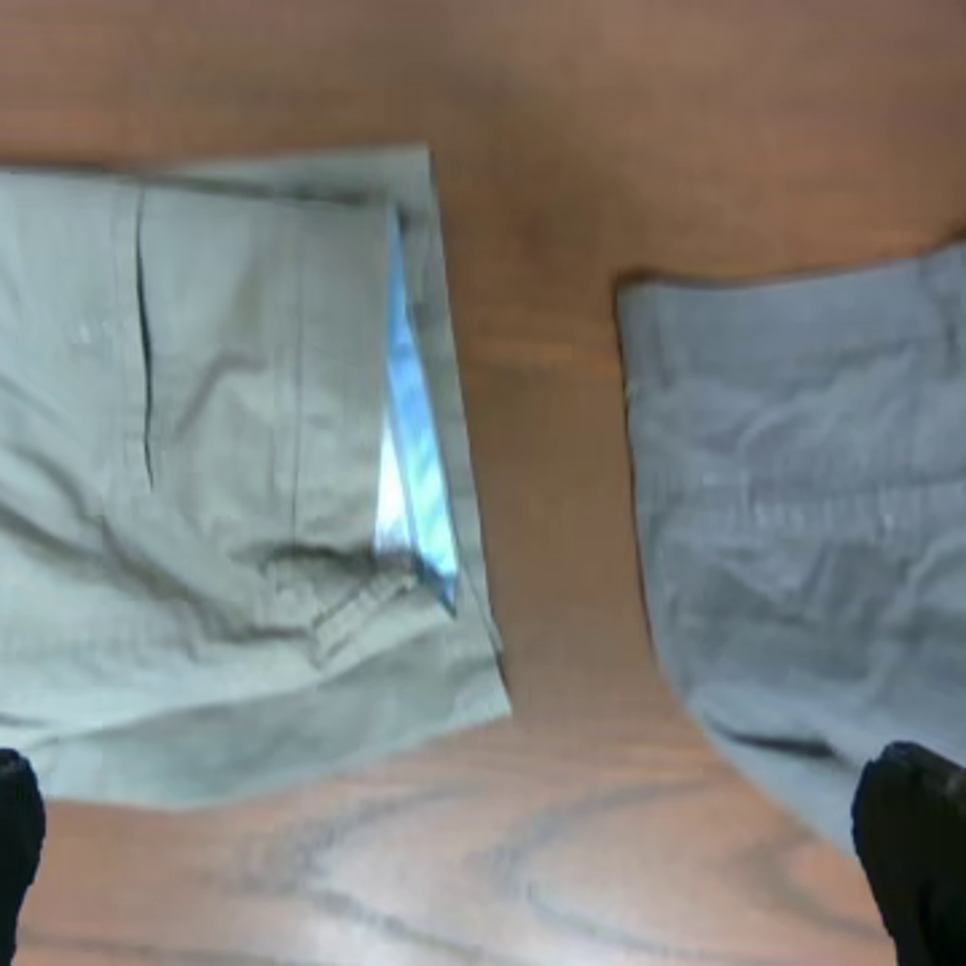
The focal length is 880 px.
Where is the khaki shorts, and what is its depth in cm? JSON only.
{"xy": [108, 599], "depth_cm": 34.7}
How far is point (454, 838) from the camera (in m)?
0.38
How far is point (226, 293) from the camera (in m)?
0.37
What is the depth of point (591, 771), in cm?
38.0
